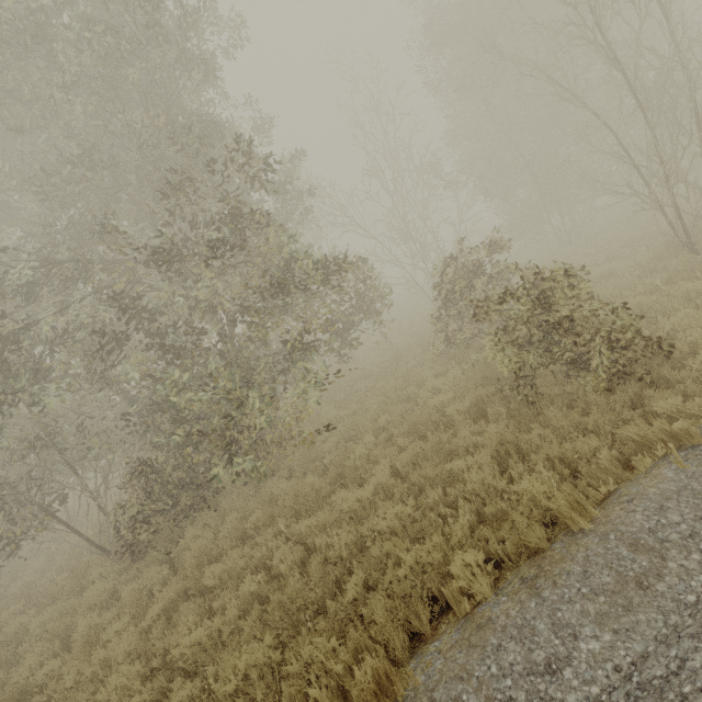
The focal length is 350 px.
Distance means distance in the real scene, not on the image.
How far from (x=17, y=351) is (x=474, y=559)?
9390 millimetres

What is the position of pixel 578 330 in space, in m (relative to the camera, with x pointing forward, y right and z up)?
(5.77, 3.74, 0.33)

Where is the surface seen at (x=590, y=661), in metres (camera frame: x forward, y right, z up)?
(2.54, 1.74, -2.25)

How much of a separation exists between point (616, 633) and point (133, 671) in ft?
19.0

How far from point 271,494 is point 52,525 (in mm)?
12333

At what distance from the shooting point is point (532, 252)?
1986 centimetres

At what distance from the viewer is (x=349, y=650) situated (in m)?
3.66

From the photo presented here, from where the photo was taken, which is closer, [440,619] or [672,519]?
[672,519]

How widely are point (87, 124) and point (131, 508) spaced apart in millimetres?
9575

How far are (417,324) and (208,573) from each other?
44.2ft

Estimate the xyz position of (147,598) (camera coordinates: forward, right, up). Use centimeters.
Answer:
(661, -383, -466)

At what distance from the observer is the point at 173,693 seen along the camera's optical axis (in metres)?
4.45

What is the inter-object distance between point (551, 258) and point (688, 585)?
15.9 metres

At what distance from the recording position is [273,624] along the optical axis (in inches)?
187

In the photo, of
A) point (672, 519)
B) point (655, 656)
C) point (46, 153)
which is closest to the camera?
point (655, 656)

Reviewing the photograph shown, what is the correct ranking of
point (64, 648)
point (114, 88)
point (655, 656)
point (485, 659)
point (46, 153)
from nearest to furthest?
point (655, 656), point (485, 659), point (64, 648), point (114, 88), point (46, 153)

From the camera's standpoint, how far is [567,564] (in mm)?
3303

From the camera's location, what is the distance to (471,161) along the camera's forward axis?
66.5ft

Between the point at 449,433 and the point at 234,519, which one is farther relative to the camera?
the point at 234,519

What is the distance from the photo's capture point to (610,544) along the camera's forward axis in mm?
3234

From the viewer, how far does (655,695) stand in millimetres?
2168

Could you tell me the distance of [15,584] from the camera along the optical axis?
10867 mm

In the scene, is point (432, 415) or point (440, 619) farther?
point (432, 415)
